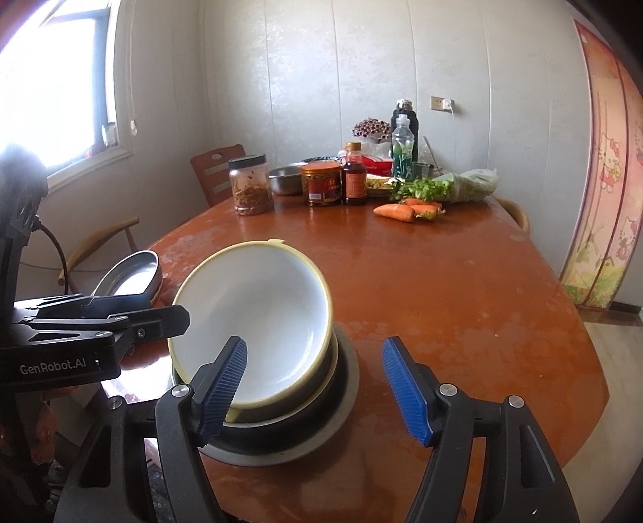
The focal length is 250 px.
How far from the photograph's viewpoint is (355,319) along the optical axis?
26.8 centimetres

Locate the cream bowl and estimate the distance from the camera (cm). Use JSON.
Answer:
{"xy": [256, 318], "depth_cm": 18.4}

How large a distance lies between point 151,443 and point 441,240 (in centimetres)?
50.4

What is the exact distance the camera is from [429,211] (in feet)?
1.477

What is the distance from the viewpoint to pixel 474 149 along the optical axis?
0.963 metres

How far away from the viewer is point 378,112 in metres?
1.033

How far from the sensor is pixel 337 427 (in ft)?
0.421

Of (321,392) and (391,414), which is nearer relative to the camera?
(321,392)

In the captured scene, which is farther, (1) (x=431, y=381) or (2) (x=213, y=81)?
(2) (x=213, y=81)

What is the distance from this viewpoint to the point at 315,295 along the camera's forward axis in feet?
0.524

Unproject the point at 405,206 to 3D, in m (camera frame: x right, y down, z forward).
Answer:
(0.180, -0.140, 0.470)

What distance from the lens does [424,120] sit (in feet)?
3.201

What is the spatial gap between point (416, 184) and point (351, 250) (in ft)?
0.965

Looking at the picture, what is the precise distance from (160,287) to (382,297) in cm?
28.3

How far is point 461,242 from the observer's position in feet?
1.327

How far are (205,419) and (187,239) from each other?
50.8 centimetres

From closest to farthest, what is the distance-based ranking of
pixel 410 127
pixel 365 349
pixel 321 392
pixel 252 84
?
pixel 321 392 → pixel 365 349 → pixel 410 127 → pixel 252 84

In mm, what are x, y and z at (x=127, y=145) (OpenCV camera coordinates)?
(-920, -631, 814)
